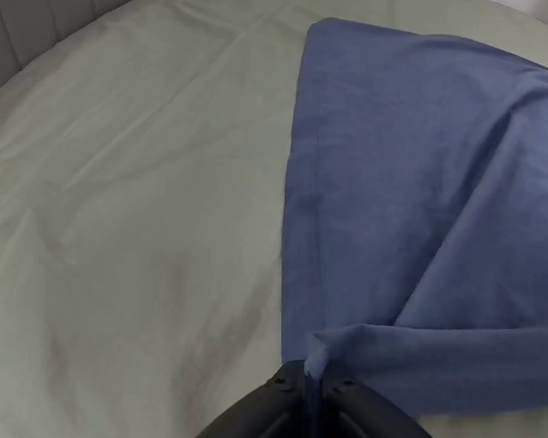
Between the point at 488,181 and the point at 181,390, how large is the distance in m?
0.220

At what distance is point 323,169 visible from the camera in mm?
198

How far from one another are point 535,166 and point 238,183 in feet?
0.757

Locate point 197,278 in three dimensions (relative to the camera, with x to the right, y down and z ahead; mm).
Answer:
(-41, 31, 159)

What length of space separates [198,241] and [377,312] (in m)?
0.104

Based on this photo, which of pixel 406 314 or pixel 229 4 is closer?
pixel 406 314

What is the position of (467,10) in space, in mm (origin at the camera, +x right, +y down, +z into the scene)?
(434, -505, 525)

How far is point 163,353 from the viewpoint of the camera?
135mm

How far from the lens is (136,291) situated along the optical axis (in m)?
0.156

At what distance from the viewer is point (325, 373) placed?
0.307 ft

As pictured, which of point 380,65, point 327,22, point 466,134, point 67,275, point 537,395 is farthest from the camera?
point 327,22

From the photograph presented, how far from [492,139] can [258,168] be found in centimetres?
18.8

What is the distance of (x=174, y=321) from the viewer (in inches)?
5.70

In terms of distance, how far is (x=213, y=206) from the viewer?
0.617ft

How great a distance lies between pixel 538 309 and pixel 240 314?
6.32 inches

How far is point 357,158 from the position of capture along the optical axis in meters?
0.202

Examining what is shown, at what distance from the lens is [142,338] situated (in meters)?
0.140

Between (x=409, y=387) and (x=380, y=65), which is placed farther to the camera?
(x=380, y=65)

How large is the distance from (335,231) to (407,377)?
8.5 cm

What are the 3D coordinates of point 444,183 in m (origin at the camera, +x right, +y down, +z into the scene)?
(0.110, -0.024, 0.181)

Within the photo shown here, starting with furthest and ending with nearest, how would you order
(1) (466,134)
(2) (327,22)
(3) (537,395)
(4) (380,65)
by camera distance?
(2) (327,22) → (4) (380,65) → (1) (466,134) → (3) (537,395)

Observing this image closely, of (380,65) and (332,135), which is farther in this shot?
(380,65)

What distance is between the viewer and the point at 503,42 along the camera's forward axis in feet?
1.278
